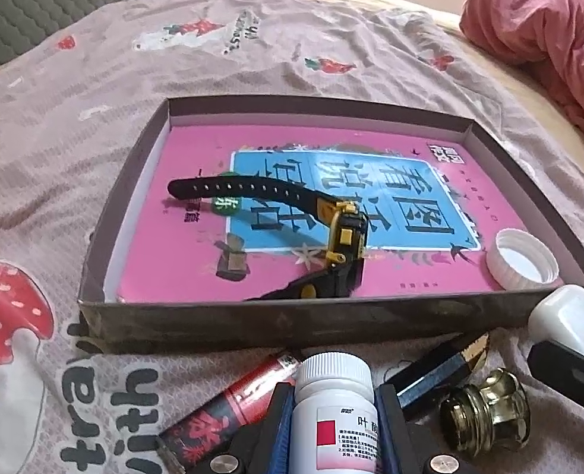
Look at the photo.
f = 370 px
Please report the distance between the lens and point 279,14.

~65.3 cm

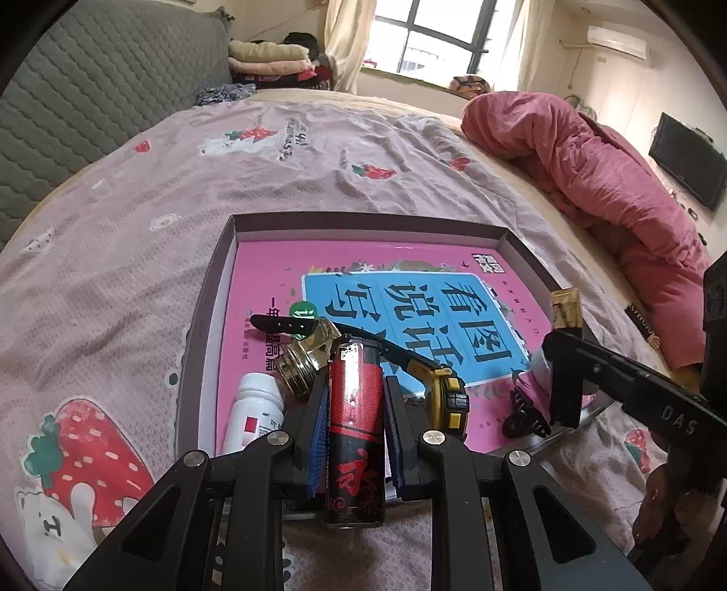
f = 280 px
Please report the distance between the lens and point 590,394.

~13.9 cm

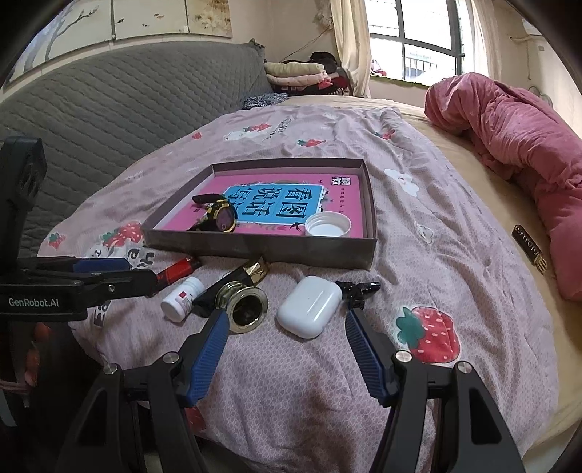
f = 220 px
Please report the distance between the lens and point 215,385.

~15.3 cm

